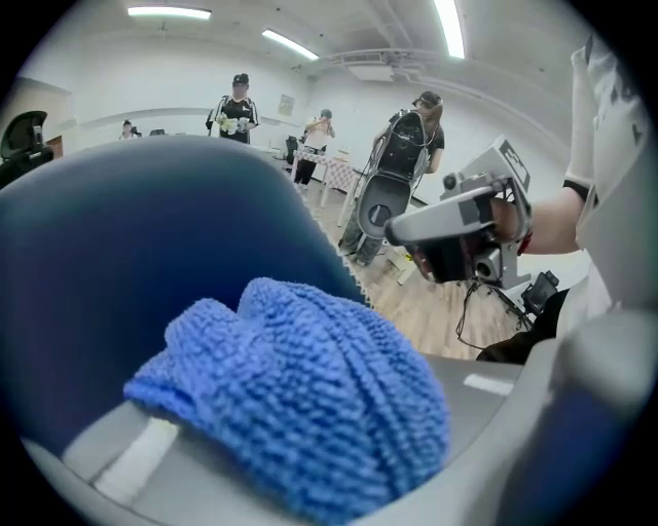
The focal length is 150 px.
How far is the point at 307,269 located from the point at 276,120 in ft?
17.289

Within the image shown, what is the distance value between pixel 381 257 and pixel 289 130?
186.94 inches

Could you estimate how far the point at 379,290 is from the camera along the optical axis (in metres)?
1.247

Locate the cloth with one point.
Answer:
[298,360]

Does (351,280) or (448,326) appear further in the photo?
(448,326)

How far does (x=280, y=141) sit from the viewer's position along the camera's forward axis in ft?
12.722

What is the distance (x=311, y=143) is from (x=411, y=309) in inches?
127.24

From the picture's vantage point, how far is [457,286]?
1.575 metres

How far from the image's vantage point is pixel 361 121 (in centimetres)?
287.6

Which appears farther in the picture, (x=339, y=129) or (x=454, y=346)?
(x=339, y=129)

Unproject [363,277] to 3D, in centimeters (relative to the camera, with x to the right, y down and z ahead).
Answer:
(34.8, 16.6, 132.7)

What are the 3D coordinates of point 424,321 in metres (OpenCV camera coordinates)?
(0.805, 0.499, 1.066)

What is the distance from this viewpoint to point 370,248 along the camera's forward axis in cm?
139.6

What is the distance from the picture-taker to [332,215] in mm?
2351

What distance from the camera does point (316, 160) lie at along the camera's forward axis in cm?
220.5

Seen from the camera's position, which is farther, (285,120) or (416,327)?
(285,120)

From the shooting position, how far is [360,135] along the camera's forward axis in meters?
3.009

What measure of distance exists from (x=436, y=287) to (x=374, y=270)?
0.764 m
